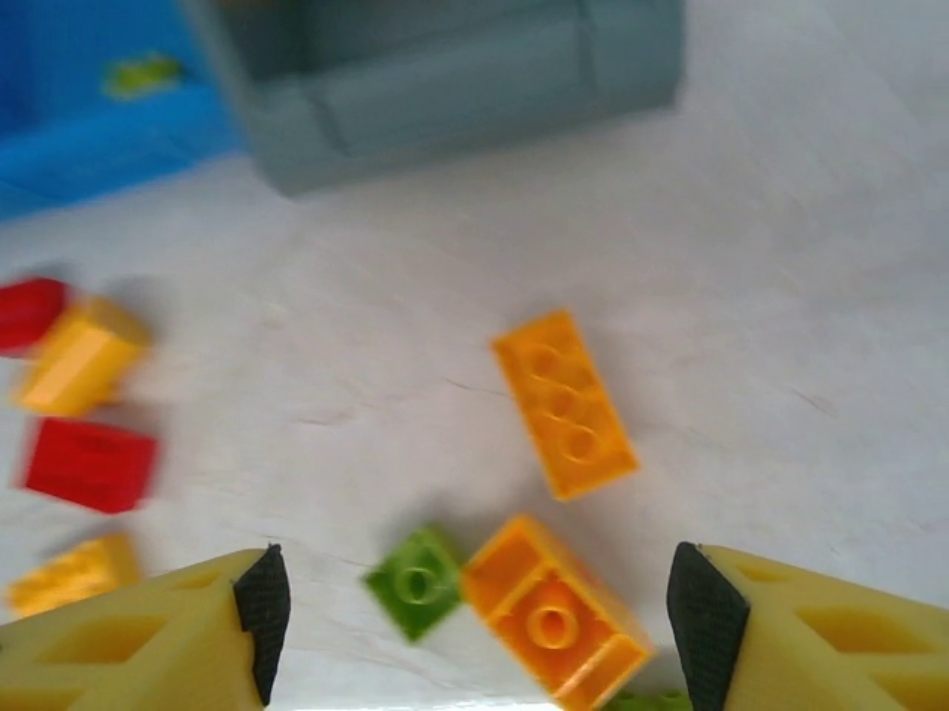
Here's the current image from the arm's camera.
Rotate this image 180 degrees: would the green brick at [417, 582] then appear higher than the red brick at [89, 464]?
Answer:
yes
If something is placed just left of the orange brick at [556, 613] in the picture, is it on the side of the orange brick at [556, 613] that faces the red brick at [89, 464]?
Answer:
yes
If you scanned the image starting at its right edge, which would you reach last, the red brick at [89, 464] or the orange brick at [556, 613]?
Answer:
the red brick
